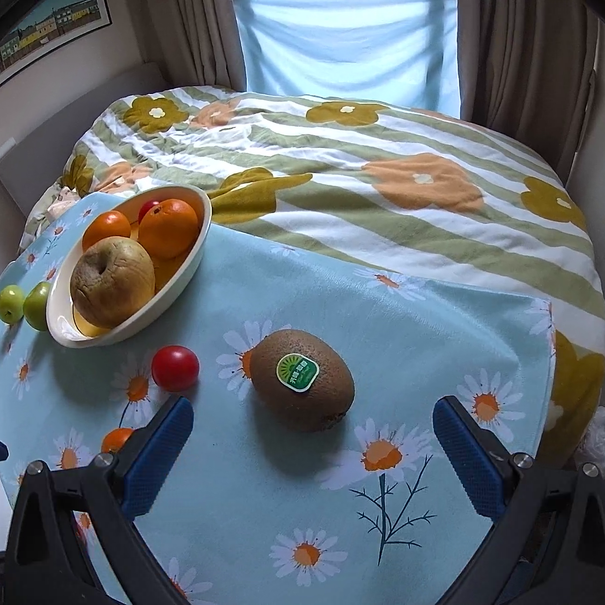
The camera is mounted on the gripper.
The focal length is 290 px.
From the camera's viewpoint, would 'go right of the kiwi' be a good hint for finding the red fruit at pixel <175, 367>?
no
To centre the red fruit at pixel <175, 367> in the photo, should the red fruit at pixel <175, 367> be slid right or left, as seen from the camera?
right
